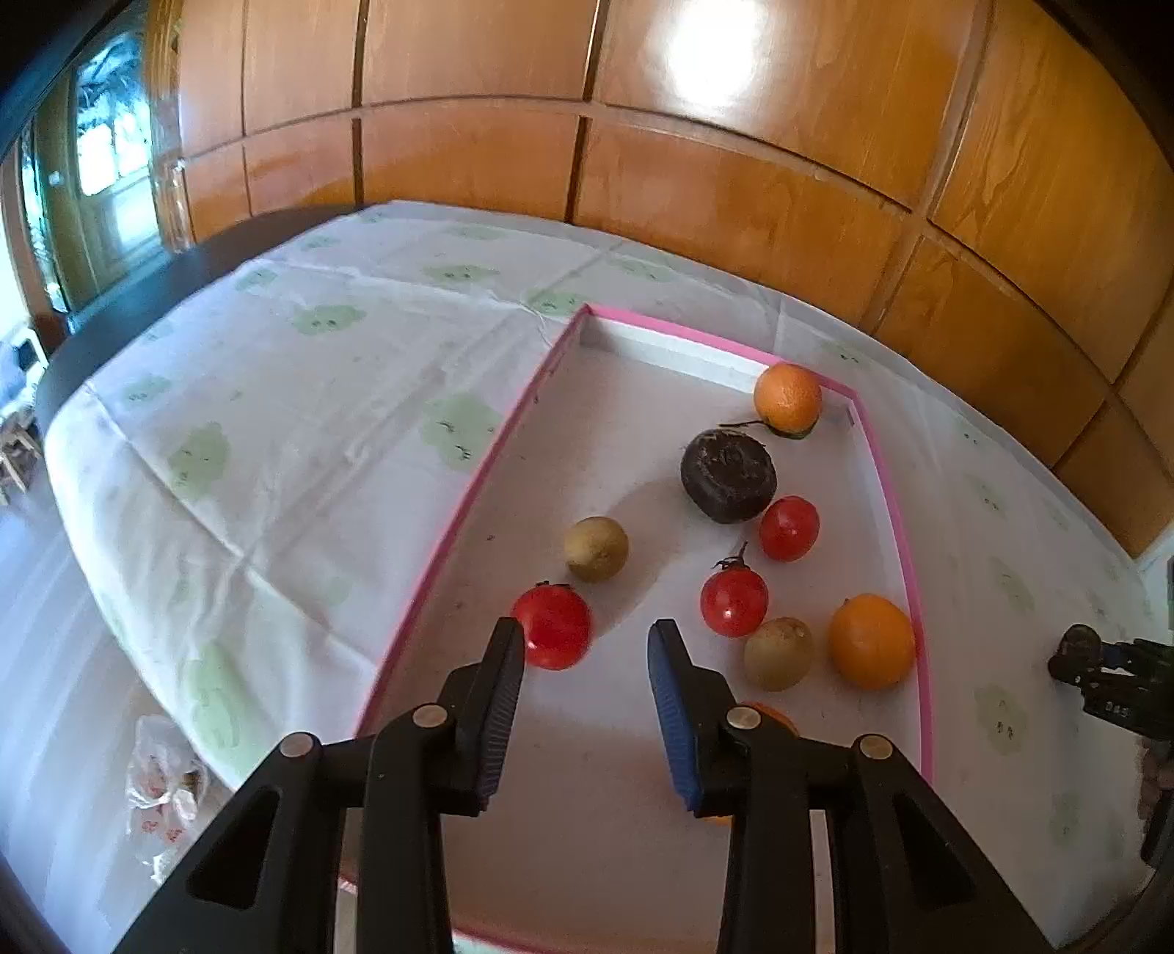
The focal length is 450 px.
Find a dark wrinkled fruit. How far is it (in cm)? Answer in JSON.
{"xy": [727, 472], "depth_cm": 18.7}
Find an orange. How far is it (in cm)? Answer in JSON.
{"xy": [870, 634], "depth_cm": 14.0}
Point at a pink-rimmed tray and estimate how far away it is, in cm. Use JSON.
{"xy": [585, 853], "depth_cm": 11.0}
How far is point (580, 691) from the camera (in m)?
0.14
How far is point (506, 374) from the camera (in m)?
0.25
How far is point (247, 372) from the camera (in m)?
0.23
